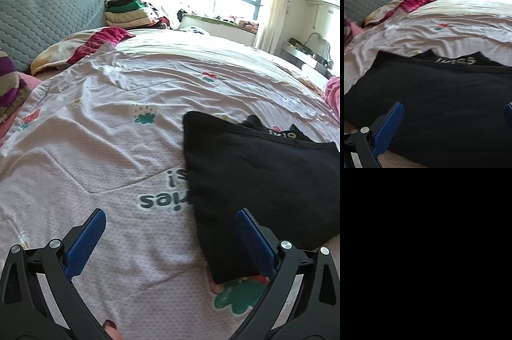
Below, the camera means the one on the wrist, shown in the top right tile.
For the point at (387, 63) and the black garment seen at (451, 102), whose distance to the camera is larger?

The point at (387, 63).

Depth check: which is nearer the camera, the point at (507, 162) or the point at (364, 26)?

The point at (507, 162).

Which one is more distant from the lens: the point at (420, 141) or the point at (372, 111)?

The point at (372, 111).

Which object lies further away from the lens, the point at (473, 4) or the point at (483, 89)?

The point at (473, 4).

